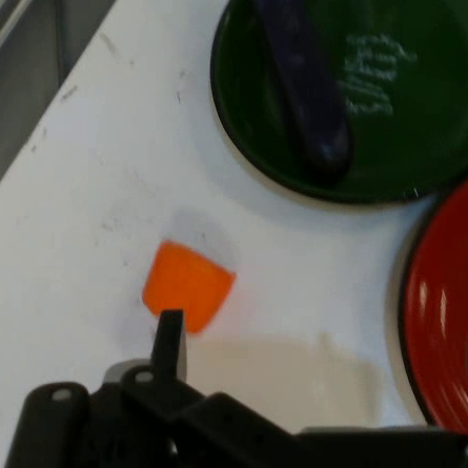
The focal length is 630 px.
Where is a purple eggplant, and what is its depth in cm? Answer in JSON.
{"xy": [314, 99], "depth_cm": 44.3}
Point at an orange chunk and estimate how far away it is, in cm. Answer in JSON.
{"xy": [186, 281], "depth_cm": 41.6}
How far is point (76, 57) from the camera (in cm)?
87.0
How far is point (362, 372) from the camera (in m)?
0.426
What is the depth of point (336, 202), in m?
0.435
